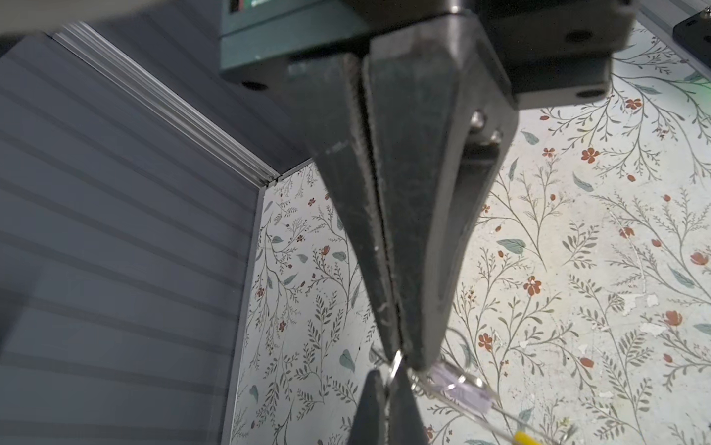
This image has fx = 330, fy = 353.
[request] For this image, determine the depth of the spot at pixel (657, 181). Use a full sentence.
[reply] The spot at pixel (657, 181) has a depth from the camera of 12.4 inches.
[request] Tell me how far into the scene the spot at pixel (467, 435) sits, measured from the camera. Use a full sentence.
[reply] The scene depth at the spot at pixel (467, 435) is 13.1 inches.
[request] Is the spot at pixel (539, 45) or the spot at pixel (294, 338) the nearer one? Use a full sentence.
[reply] Between the spot at pixel (539, 45) and the spot at pixel (294, 338), the lens is nearest to the spot at pixel (539, 45).
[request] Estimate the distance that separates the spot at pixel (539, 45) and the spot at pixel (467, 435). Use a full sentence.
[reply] Measured point to point, the spot at pixel (539, 45) and the spot at pixel (467, 435) are 13.9 inches apart.
